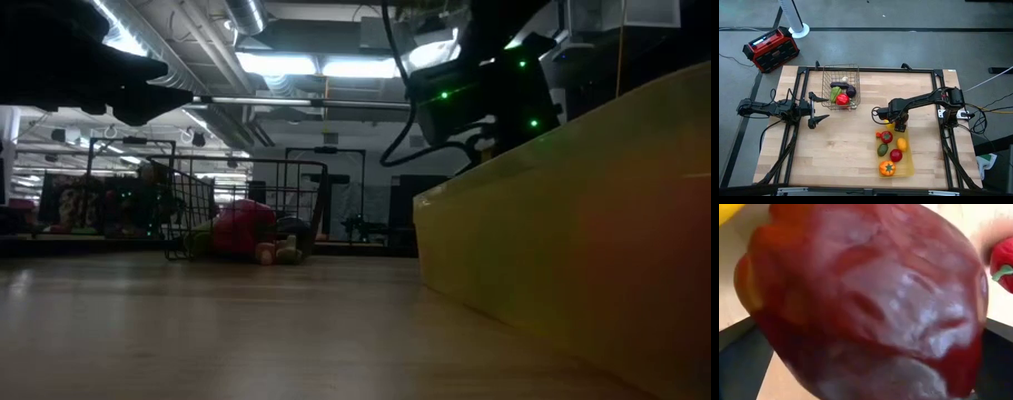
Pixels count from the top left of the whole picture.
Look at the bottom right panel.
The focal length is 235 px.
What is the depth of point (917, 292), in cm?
6.4
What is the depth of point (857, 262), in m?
0.064
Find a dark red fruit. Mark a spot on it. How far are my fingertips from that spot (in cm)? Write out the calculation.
Where the fingertips would meet: at (859, 319), depth ≈ 10.9 cm
Dark red fruit: at (866, 294), depth ≈ 6.2 cm
Forward = object depth - fingertip depth = 6.2 - 10.9 = -4.7 cm
Right of the fingertips ≈ -0.3 cm
Down from the fingertips ≈ -1.5 cm
Straight-line distance = √(forward² + right² + down²) = √((-4.7)² + (-0.3)² + (-1.5)²) = 4.9 cm
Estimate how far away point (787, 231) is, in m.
0.067
